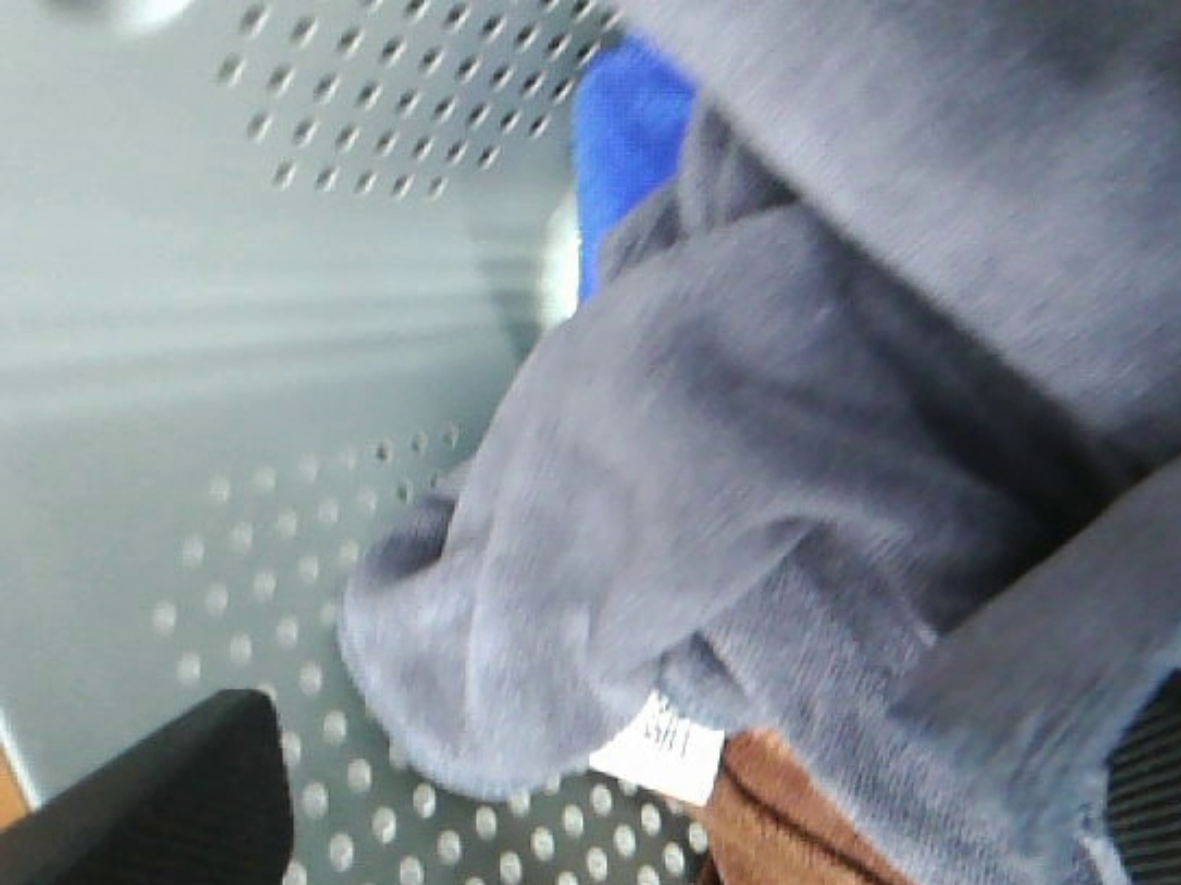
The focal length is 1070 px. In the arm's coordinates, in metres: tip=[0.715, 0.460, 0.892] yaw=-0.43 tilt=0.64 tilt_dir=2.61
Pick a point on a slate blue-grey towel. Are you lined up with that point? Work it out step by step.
Slate blue-grey towel: at (871, 435)
Going straight down, the gripper lands at: (909, 591)
Gap right in the image ≈ -0.007 m
Gap up in the image ≈ 0.024 m
Image right, in the arm's axes = (cos(yaw), sin(yaw)) = (cos(-0.43), sin(-0.43)) = (0.909, -0.417)
Image up, in the arm's axes = (-sin(yaw), cos(yaw)) = (0.417, 0.909)
Move = gap right × image right + gap up × image up = -0.007 × (0.909, -0.417) + 0.024 × (0.417, 0.909) = (0.004, 0.025) m
Target = tip + move = (0.715, 0.460) + (0.004, 0.025) = (0.719, 0.485) m
Distance to move = √(0.004² + 0.025²) = 0.025 m
Lined up (within 0.02 m)? 0.025 ≥ 0.02, so no
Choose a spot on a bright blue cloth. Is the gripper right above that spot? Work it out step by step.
Bright blue cloth: at (627, 131)
Going straight down, the gripper lands at: (909, 591)
Gap right in the image ≈ -0.095 m
Gap up in the image ≈ 0.068 m
Image right, in the arm's axes = (cos(yaw), sin(yaw)) = (cos(-0.43), sin(-0.43)) = (0.909, -0.417)
Image up, in the arm's axes = (-sin(yaw), cos(yaw)) = (0.417, 0.909)
Move = gap right × image right + gap up × image up = -0.095 × (0.909, -0.417) + 0.068 × (0.417, 0.909) = (-0.058, 0.101) m
Target = tip + move = (0.715, 0.460) + (-0.058, 0.101) = (0.657, 0.561) m
Distance to move = √((-0.058)² + 0.101²) = 0.116 m
Lined up (within 0.02 m)? 0.116 ≥ 0.02, so no
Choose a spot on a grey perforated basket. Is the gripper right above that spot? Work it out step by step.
Grey perforated basket: at (262, 325)
Going straight down, the gripper lands at: (909, 591)
Gap right in the image ≈ -0.159 m
Gap up in the image ≈ 0.024 m
Image right, in the arm's axes = (cos(yaw), sin(yaw)) = (cos(-0.43), sin(-0.43)) = (0.909, -0.417)
Image up, in the arm's axes = (-sin(yaw), cos(yaw)) = (0.417, 0.909)
Move = gap right × image right + gap up × image up = -0.159 × (0.909, -0.417) + 0.024 × (0.417, 0.909) = (-0.135, 0.088) m
Target = tip + move = (0.715, 0.460) + (-0.135, 0.088) = (0.580, 0.548) m
Distance to move = √((-0.135)² + 0.088²) = 0.161 m
Lined up (within 0.02 m)? 0.161 ≥ 0.02, so no
